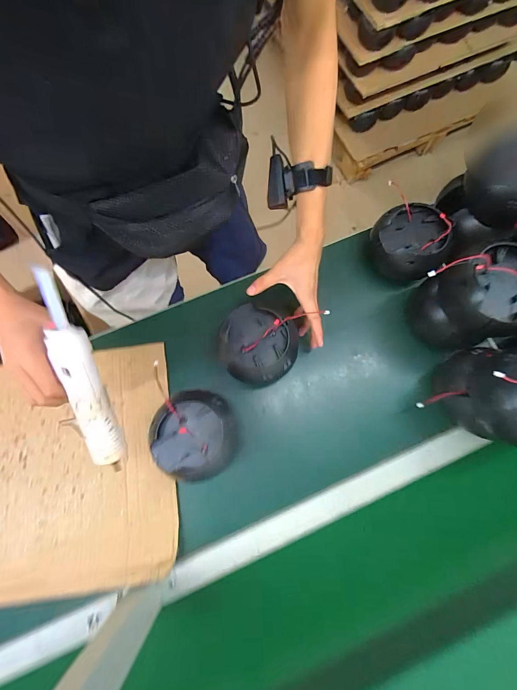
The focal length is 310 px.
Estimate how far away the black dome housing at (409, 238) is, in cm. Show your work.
Endpoints: (367, 243), (450, 243)
True span: about 15.1 cm
Span in the image = 450 - 367 = 83 px
Distance = focal length * true span / span in the image = 310 * 15.1 / 83 = 56.4 cm
